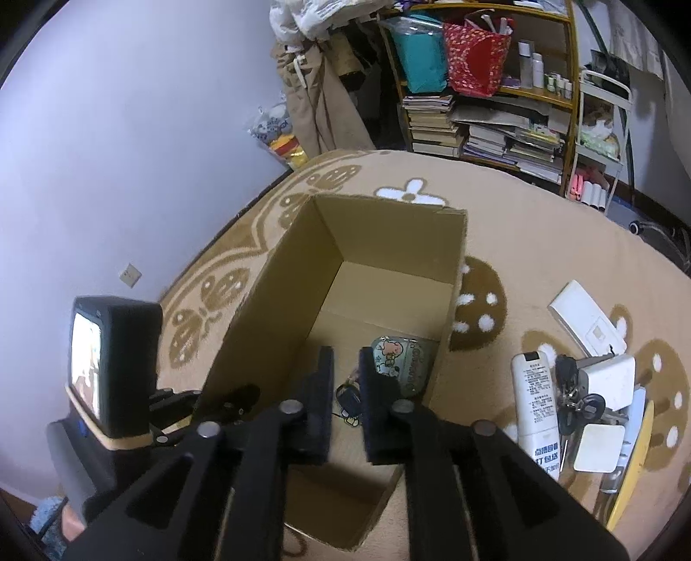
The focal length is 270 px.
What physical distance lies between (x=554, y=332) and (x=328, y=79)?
1076mm

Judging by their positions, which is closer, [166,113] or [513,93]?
[513,93]

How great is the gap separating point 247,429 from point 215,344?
0.981 ft

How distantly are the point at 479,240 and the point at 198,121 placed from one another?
115.6 centimetres

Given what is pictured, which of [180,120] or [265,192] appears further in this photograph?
[265,192]

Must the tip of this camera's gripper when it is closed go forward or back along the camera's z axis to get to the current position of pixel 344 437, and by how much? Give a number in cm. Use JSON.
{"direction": "forward", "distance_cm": 8.9}

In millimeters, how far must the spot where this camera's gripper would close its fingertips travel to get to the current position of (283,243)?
125

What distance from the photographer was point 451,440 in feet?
0.22

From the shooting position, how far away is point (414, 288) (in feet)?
0.91

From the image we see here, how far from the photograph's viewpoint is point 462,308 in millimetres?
254

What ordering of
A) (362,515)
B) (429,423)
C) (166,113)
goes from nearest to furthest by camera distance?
(429,423) < (362,515) < (166,113)

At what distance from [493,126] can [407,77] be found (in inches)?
14.32

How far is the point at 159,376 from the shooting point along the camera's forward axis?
331 mm

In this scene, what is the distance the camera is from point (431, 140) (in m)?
0.93

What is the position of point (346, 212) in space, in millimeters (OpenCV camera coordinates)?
(2, -69, 239)

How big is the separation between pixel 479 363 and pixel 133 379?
258 millimetres

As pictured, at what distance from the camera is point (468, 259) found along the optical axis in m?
0.28

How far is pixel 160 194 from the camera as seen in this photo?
87.8 centimetres

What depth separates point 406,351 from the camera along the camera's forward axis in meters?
0.22

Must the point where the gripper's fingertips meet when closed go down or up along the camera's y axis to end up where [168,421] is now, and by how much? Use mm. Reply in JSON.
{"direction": "down", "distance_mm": 62}

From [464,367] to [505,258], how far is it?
0.14m

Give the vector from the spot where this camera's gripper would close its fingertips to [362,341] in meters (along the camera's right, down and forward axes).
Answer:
(0.017, 0.019, 0.134)

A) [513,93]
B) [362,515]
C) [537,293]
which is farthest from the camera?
[513,93]

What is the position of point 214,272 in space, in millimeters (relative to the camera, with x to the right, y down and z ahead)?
(-226, -25, 426)

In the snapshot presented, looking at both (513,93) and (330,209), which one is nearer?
(330,209)

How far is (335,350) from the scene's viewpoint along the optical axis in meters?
0.27

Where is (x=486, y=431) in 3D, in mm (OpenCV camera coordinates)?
(43, 43, 63)
